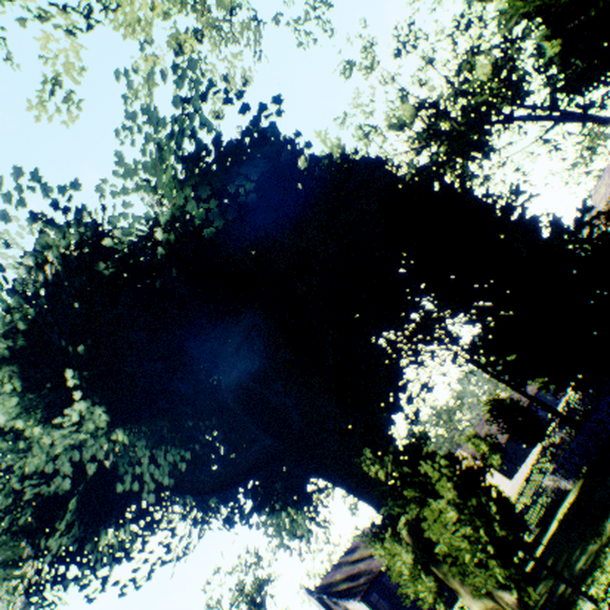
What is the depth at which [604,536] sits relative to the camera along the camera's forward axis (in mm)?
19528

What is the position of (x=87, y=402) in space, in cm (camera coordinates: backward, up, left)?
(-1654, -354, 799)

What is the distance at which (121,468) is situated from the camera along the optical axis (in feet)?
60.2

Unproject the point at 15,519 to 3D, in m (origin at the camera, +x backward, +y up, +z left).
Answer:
(-25.30, -12.03, 16.39)

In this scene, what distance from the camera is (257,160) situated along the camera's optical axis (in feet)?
57.7

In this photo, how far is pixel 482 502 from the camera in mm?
15270

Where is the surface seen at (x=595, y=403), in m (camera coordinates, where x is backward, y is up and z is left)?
(-39.36, -7.34, -21.60)

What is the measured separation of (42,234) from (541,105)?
41.0 meters

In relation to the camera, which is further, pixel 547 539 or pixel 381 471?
pixel 547 539

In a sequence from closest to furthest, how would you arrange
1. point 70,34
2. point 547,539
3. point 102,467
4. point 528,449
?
point 70,34, point 102,467, point 547,539, point 528,449

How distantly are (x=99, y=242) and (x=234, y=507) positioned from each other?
19.8 meters

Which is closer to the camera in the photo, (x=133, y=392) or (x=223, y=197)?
(x=133, y=392)

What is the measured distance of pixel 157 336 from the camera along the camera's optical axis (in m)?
25.1

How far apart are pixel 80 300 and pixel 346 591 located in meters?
44.9

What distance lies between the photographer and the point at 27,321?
20858 mm

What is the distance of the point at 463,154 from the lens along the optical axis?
39.8m

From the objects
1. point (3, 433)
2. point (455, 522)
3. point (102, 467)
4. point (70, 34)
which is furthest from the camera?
point (3, 433)

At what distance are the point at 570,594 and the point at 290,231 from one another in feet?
55.2

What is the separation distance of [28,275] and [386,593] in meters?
47.9

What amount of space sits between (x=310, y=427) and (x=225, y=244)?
1384cm

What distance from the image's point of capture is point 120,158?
18057 mm

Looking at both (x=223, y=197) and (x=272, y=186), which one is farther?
(x=223, y=197)

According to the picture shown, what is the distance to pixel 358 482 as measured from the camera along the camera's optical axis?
2791 centimetres
